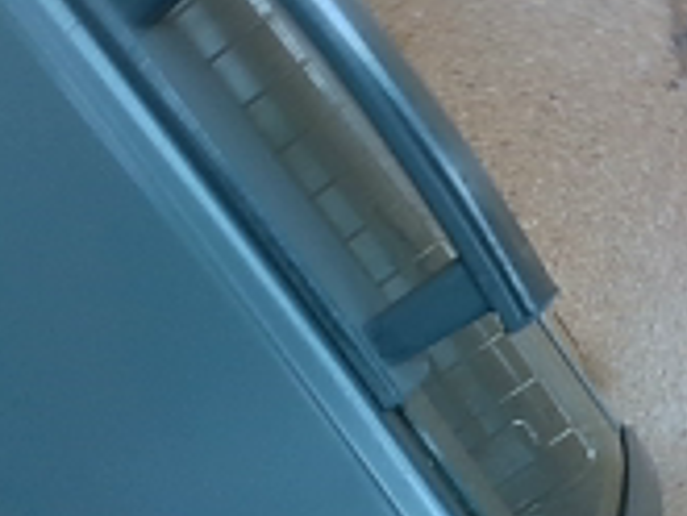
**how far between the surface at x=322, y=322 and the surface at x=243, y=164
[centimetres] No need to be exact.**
approximately 4 centimetres

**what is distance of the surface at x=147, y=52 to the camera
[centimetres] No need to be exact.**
approximately 30 centimetres

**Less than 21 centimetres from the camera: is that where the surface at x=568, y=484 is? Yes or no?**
no

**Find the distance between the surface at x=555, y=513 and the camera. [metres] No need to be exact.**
approximately 0.40 metres

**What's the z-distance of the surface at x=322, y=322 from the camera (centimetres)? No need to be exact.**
approximately 30 centimetres

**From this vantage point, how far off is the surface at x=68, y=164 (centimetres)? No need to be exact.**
approximately 30 centimetres

